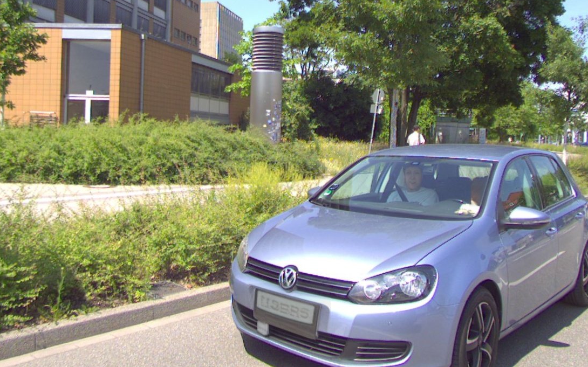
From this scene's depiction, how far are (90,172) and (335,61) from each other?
6241 millimetres

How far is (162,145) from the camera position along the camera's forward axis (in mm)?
13125

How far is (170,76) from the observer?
76.9 feet

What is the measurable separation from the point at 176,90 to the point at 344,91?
17.3 m

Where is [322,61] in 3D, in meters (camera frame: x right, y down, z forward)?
(0.49, -2.04, 9.35)

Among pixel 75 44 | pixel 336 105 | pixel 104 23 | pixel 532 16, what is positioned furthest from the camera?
pixel 336 105

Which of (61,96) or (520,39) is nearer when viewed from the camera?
(61,96)

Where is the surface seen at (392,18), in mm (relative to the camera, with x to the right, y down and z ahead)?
(1504, -2442, 8353)

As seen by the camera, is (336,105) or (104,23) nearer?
(104,23)

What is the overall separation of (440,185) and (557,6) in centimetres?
2574

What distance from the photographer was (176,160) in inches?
497

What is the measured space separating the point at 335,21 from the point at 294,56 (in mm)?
11067

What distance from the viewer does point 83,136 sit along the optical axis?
1190cm

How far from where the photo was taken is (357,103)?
39.9 metres

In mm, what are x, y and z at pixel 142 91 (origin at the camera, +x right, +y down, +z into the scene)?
(-6193, -3586, 21123)

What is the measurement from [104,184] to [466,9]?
2522 cm

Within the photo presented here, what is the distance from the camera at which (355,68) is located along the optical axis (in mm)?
9337

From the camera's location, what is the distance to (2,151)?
11.7 m

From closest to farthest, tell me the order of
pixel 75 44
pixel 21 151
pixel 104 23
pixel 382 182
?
pixel 382 182
pixel 21 151
pixel 104 23
pixel 75 44

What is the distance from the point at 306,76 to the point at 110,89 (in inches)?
969

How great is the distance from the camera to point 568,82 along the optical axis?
60.1 ft

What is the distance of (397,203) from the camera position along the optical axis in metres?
5.43

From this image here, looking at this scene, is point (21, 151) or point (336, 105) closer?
point (21, 151)
